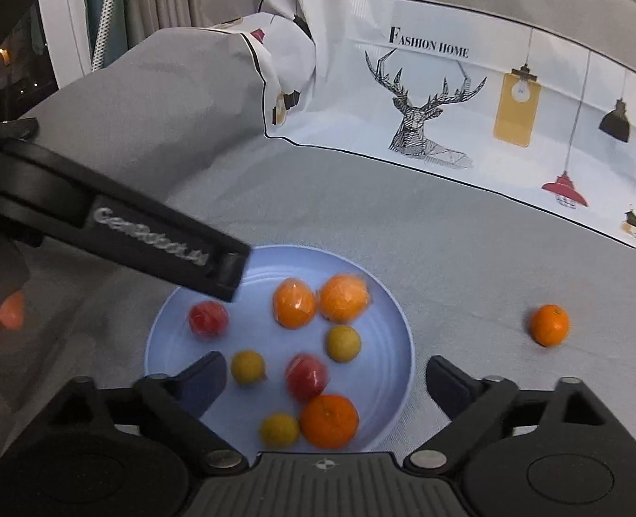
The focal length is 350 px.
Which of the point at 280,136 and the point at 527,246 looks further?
the point at 280,136

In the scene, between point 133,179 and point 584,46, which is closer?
point 133,179

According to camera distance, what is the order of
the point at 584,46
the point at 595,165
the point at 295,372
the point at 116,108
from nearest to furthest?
1. the point at 295,372
2. the point at 116,108
3. the point at 584,46
4. the point at 595,165

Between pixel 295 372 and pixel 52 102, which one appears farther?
pixel 52 102

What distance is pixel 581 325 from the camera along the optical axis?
26.8cm

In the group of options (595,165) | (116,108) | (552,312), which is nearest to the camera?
(552,312)

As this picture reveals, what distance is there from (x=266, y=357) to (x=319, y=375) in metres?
0.053

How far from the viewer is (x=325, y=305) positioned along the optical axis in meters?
0.267

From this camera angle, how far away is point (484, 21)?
1.276 ft

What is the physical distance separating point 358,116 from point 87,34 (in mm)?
768

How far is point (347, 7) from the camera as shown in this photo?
454 millimetres

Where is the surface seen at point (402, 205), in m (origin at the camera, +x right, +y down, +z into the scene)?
(0.097, -0.062, 0.390)

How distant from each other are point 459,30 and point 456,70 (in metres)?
0.067

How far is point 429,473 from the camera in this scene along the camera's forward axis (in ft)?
0.168

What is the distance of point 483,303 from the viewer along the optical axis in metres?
0.293

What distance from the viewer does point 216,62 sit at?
0.364 meters

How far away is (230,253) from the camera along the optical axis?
13.0 cm

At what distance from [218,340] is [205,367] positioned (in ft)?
0.514

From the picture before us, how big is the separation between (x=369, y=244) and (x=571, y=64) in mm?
426

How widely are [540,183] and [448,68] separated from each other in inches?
8.76

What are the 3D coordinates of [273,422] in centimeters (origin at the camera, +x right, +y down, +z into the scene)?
(-2.9, 10.4, 20.4)

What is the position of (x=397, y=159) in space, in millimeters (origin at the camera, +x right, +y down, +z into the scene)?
(109, -139, 464)

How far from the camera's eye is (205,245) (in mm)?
124
